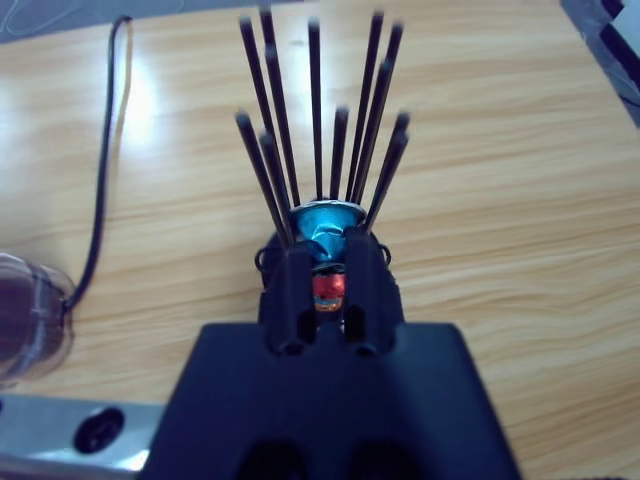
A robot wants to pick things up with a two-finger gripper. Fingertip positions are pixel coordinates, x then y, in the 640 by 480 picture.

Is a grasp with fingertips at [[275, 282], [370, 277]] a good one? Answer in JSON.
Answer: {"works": false, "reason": "misses"}

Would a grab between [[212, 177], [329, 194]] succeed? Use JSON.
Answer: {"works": true}

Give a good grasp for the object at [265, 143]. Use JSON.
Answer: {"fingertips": [[225, 191], [313, 191]]}

